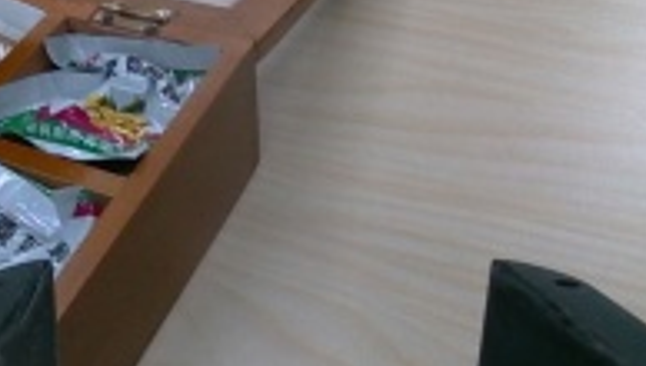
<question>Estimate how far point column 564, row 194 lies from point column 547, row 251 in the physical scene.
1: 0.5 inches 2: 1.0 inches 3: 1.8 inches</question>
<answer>2</answer>
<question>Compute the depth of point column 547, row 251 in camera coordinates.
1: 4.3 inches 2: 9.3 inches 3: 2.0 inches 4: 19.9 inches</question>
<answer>2</answer>
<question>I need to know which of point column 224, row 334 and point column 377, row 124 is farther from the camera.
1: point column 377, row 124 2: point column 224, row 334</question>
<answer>1</answer>
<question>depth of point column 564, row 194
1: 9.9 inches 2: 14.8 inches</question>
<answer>1</answer>
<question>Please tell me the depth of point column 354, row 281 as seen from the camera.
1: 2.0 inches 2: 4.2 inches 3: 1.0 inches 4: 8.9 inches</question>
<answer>4</answer>
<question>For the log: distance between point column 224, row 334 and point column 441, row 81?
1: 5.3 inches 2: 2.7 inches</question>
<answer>1</answer>
